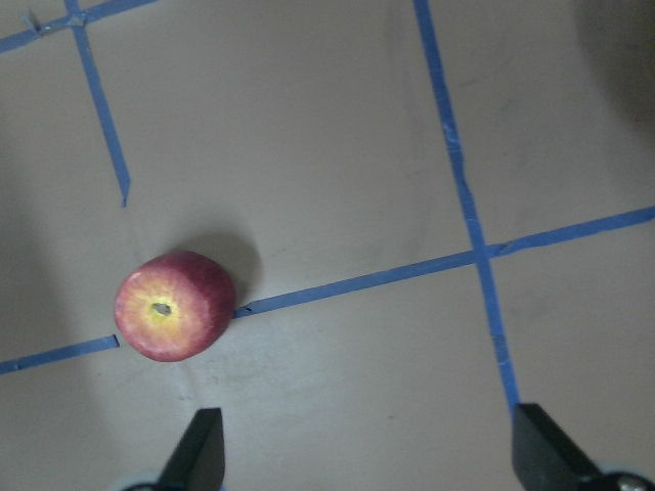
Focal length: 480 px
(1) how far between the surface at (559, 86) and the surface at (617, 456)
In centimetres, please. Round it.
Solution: That's roughly 28cm.
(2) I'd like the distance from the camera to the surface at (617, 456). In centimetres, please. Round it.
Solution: Its depth is about 36cm.
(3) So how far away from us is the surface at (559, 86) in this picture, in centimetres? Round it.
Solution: The surface at (559, 86) sits about 32cm away.
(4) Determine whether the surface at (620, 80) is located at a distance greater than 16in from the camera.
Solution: Nope
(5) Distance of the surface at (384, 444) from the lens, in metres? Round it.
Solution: It's roughly 0.37m from the lens.
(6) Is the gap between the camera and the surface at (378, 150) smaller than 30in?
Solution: Yep
